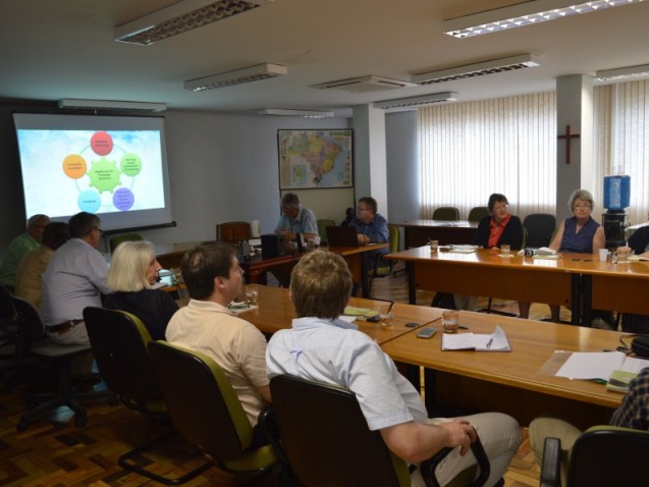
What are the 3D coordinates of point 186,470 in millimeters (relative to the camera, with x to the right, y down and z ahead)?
(-726, 1196, 2937)

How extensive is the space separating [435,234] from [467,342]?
571cm

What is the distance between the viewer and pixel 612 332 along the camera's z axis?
2517 mm

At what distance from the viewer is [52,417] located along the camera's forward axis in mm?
3696

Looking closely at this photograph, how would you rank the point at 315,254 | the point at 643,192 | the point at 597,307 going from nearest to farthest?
the point at 315,254 < the point at 597,307 < the point at 643,192

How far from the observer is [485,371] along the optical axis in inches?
84.1

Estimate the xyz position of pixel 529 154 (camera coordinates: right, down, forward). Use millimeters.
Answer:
(3133, -1364, 8494)

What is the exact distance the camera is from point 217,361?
217 cm

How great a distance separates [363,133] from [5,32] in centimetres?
564

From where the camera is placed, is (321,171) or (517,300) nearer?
(517,300)

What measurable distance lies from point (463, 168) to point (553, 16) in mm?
5468

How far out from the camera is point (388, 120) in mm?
9932

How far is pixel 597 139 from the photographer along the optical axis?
7881mm

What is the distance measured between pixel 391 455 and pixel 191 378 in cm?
83

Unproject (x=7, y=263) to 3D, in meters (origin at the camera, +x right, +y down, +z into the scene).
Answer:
(-2.94, 0.18, 5.17)

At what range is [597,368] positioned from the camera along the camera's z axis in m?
2.07

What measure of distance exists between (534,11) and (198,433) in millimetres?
3285

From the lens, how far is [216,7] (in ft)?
10.9

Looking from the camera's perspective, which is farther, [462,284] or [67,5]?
[462,284]

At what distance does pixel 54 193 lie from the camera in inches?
279

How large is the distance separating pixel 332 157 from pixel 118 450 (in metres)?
6.60

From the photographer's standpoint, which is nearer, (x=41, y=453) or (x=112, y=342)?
(x=112, y=342)

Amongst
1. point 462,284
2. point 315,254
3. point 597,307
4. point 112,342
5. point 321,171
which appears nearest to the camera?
point 315,254
